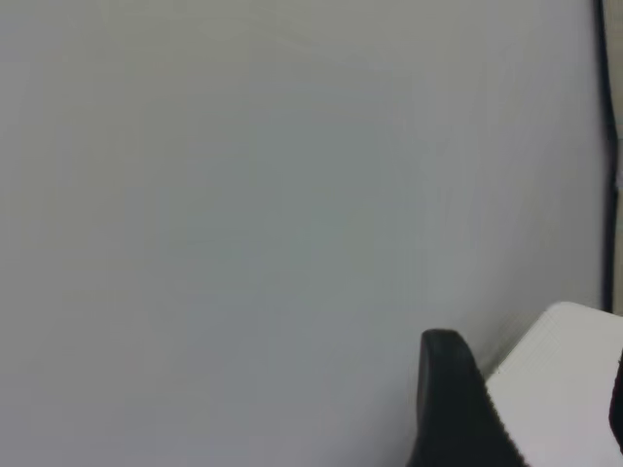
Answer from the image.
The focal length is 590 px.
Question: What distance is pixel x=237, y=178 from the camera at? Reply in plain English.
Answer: Around 46.9 cm.

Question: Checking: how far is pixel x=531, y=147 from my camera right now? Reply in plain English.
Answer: 88.3 cm or so.

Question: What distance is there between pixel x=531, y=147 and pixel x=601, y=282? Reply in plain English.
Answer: ~54.7 cm

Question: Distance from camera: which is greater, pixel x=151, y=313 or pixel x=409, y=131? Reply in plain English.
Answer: The more distant is pixel x=409, y=131.

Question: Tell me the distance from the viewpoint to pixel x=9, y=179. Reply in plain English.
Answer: Around 34.9 cm.

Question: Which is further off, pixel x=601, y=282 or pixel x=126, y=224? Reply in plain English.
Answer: I think pixel x=601, y=282.

